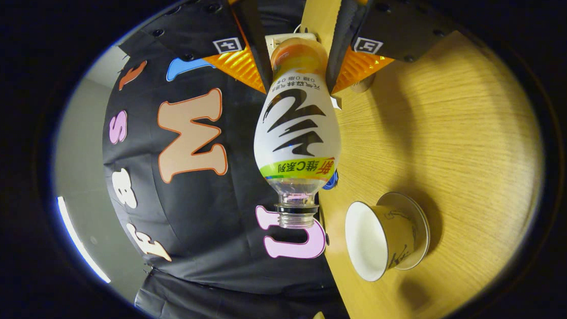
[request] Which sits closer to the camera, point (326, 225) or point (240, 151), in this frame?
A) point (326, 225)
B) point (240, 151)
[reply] A
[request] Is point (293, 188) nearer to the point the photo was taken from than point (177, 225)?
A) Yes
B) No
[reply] A
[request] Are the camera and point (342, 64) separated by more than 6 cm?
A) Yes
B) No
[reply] A
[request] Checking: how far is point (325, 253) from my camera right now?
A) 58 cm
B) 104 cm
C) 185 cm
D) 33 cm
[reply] A
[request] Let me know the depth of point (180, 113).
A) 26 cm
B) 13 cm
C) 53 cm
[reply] C
